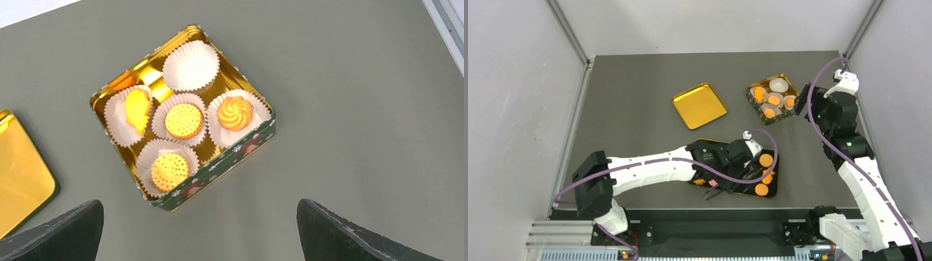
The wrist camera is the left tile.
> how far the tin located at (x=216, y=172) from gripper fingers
Approximately 230 mm.
